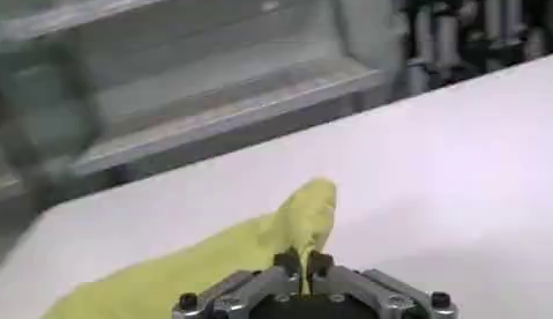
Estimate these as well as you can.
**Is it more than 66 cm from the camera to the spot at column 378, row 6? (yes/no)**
Yes

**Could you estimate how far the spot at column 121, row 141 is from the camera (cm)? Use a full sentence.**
The camera is separated from the spot at column 121, row 141 by 112.0 cm.

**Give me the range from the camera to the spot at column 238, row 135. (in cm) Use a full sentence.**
Measured from the camera, the spot at column 238, row 135 is 139.5 cm away.

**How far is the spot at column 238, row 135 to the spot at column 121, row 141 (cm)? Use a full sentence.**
A straight line from the spot at column 238, row 135 to the spot at column 121, row 141 would be 41.9 cm long.

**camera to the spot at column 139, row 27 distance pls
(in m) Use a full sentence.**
Along the camera's viewing axis, the spot at column 139, row 27 is 1.268 m out.

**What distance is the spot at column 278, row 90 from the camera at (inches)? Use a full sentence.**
From the lens, the spot at column 278, row 90 is about 46.3 in away.

